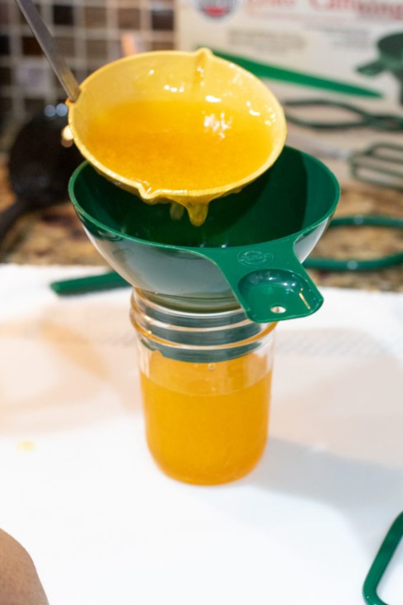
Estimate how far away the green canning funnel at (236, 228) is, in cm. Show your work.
Edge pixels: (75, 211), (340, 189)
True span ≈ 15.7 cm
Span in pixels = √((340 − 75)² + (211 − 189)²) = 266 px
Focal length ≈ 730 px
Distance from the camera = focal length × true span ÷ span in pixels = 730 × 15.7 ÷ 266 = 43.1 cm
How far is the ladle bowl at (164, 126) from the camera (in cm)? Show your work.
Edge pixels: (94, 72), (255, 179)
True span ≈ 13.6 cm
Span in pixels = √((255 − 94)² + (179 − 72)²) = 193 px
Distance from the camera = focal length × true span ÷ span in pixels = 730 × 13.6 ÷ 193 = 51.4 cm
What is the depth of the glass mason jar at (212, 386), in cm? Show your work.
Edge pixels: (206, 312), (204, 485)
True span ≈ 11.5 cm
Span in pixels = √((206 − 204)² + (485 − 312)²) = 173 px
Distance from the camera = focal length × true span ÷ span in pixels = 730 × 11.5 ÷ 173 = 48.5 cm
